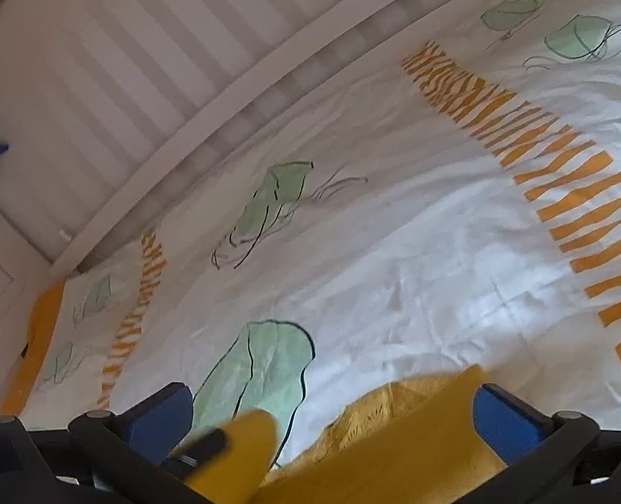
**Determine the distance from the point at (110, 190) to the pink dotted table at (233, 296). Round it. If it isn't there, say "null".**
null

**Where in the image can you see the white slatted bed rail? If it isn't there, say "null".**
(188, 36)

